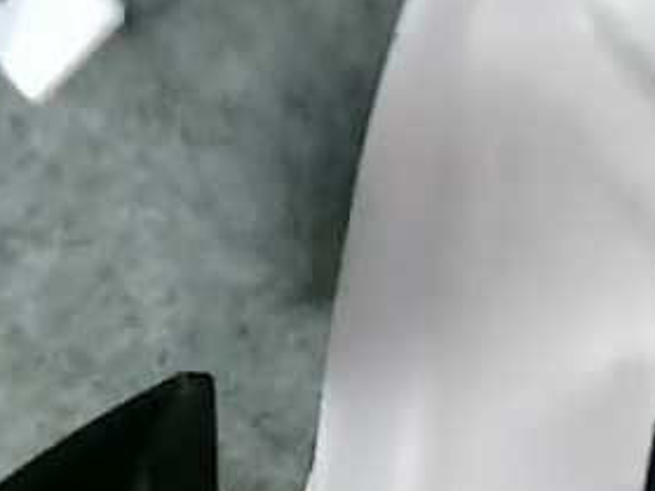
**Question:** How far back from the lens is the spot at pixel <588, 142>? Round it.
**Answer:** Approx. 12 cm.

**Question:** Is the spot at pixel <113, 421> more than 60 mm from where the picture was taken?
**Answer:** Yes.

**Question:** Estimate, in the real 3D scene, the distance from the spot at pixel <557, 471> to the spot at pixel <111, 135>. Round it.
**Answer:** Approx. 8 cm.

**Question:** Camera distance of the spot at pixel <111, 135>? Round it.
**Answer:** Approx. 12 cm.

